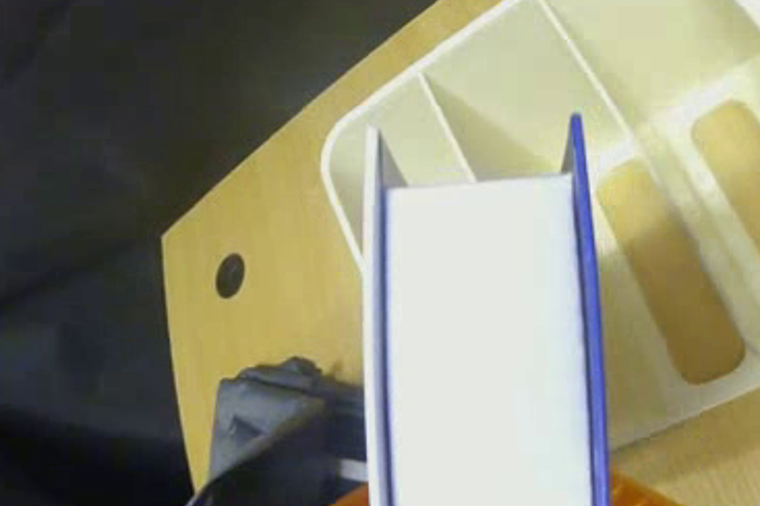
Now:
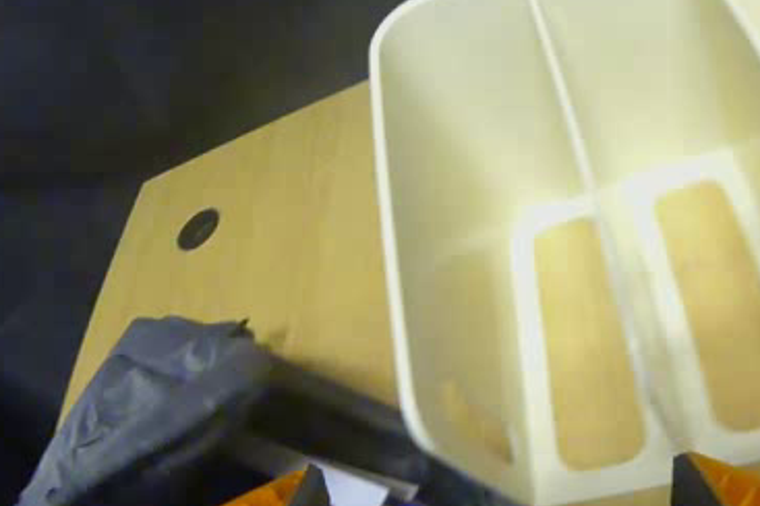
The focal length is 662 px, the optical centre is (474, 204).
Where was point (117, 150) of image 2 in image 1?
[127, 225]
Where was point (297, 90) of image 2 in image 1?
[264, 125]
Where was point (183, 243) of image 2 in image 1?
[222, 290]
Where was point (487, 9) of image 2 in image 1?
[402, 112]
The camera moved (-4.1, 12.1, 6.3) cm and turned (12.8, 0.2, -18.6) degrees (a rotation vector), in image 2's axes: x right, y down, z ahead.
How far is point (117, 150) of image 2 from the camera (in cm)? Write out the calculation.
In image 1: (127, 225)
Lens distortion: too large to triangulate
Depth by eye ~ 66.9 cm
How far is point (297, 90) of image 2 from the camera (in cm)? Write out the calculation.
In image 1: (264, 125)
Lens distortion: too large to triangulate
Depth by eye ~ 64.2 cm
